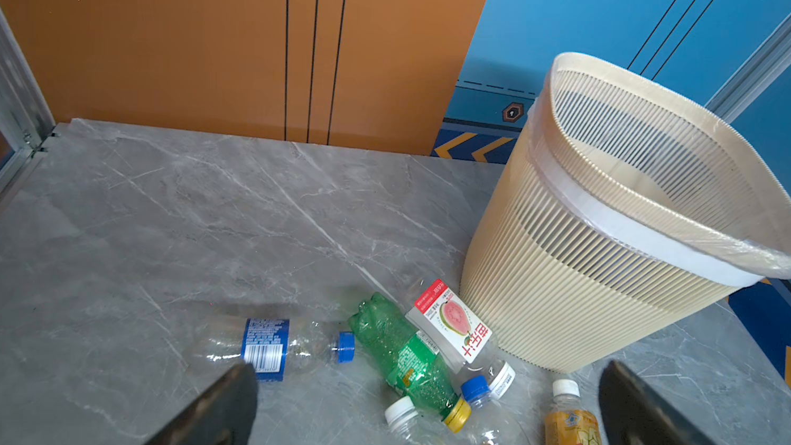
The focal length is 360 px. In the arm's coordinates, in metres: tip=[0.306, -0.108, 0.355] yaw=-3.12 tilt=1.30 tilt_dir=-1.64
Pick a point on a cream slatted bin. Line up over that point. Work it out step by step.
Cream slatted bin: at (640, 215)
Going straight down, the gripper lands: below the image
Offset right in the image ≈ 0.187 m
Offset up in the image ≈ 0.145 m
Image right, in the arm's axes = (cos(yaw), sin(yaw)) = (cos(-3.12), sin(-3.12)) = (-1.000, -0.022)
Image up, in the arm's axes = (-sin(yaw), cos(yaw)) = (0.022, -1.000)
Move = offset right · image right + offset up · image up = 0.187 · (-1.000, -0.022) + 0.145 · (0.022, -1.000) = (-0.184, -0.149) m
Target = tip + move = (0.306, -0.108) + (-0.184, -0.149) = (0.122, -0.257) m
Distance to move = √((-0.184)² + (-0.149)²) = 0.237 m
Lined up before the move (within 0.02 m)? 0.237 ≥ 0.02, so no
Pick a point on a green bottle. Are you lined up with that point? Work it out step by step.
Green bottle: at (411, 363)
Going straight down, the gripper lands: below the image
Offset right in the image ≈ 0.071 m
Offset up in the image ≈ 0.119 m
Image right, in the arm's axes = (cos(yaw), sin(yaw)) = (cos(-3.12), sin(-3.12)) = (-1.000, -0.022)
Image up, in the arm's axes = (-sin(yaw), cos(yaw)) = (0.022, -1.000)
Move = offset right · image right + offset up · image up = 0.071 · (-1.000, -0.022) + 0.119 · (0.022, -1.000) = (-0.068, -0.121) m
Target = tip + move = (0.306, -0.108) + (-0.068, -0.121) = (0.238, -0.229) m
Distance to move = √((-0.068)² + (-0.121)²) = 0.139 m
Lined up (within 0.02 m)? 0.139 ≥ 0.02, so no
